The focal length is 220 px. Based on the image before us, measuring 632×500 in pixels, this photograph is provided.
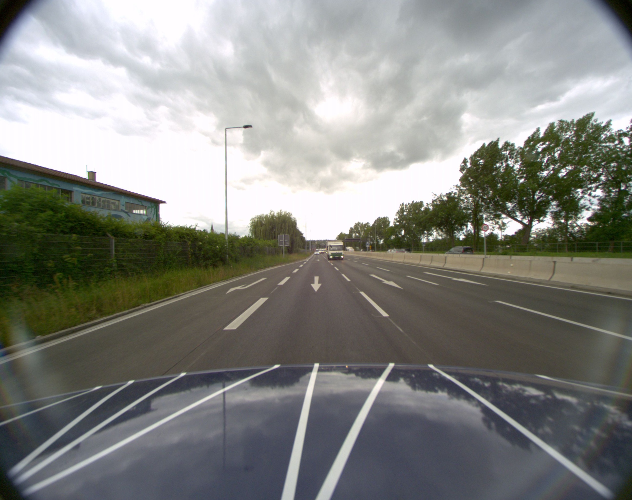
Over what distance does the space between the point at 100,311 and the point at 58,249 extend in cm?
272

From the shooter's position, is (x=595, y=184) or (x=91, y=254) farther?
(x=595, y=184)

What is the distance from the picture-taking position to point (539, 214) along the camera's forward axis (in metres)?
33.2

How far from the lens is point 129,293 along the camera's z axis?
7.15m

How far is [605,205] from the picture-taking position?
25640 millimetres

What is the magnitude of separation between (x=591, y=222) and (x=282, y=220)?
48.2 meters

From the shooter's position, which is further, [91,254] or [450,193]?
[450,193]

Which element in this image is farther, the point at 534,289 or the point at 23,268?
the point at 534,289

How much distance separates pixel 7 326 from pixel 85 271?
13.3ft

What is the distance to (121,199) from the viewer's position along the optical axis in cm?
2592

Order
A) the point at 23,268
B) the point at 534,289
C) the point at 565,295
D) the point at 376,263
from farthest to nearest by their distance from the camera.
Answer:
the point at 376,263 → the point at 534,289 → the point at 565,295 → the point at 23,268

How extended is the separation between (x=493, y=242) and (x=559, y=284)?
157ft

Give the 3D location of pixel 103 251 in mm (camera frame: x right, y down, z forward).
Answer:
(-8411, -34, 8727)

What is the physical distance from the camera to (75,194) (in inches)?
854

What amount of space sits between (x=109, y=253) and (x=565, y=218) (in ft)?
151

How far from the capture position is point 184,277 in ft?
34.2

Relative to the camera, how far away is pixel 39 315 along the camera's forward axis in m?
5.00

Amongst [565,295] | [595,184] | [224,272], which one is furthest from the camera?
[595,184]

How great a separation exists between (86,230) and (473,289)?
14.1m

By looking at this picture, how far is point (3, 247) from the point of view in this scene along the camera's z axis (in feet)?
18.5

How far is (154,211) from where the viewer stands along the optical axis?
98.6ft

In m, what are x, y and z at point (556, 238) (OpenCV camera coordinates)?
(36.53, -2.10, 33.93)

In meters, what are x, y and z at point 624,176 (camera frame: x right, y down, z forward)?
(34.07, -8.40, 24.63)
